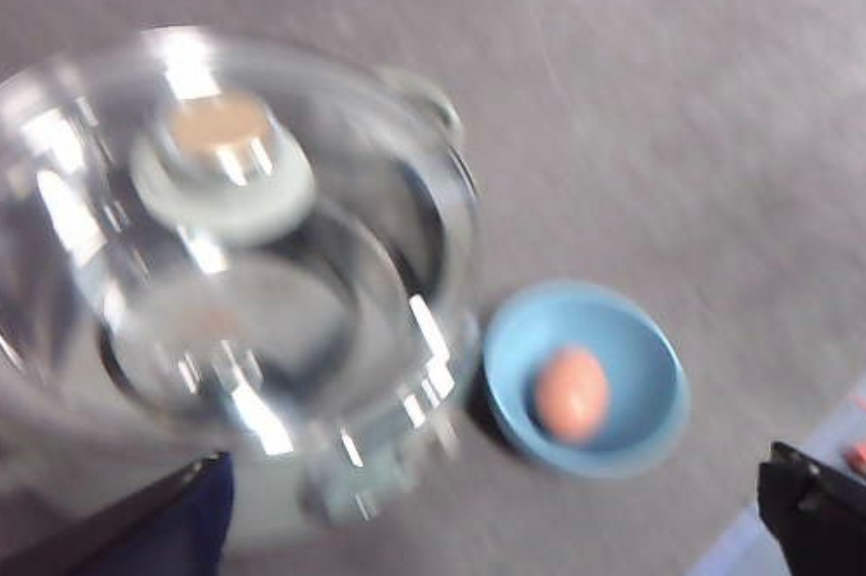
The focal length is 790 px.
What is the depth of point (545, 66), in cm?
67.4
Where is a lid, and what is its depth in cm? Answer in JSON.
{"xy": [207, 235], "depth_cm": 33.7}
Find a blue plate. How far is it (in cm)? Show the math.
Pixel: (551, 316)
Edges: (486, 379), (686, 379)
Size in the image = 686 - 486 = 200 px
Real size ~ 11.6 cm
Depth = focal length * real size / size in the image = 790 * 11.6 / 200 = 45.8 cm
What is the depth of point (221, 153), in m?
0.32
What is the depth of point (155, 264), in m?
0.44
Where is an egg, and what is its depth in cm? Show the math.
Pixel: (570, 389)
Edges: (572, 346), (572, 443)
Size in the image = 443 - 346 = 97 px
Real size ~ 5.9 cm
Depth = focal length * real size / size in the image = 790 * 5.9 / 97 = 48.1 cm
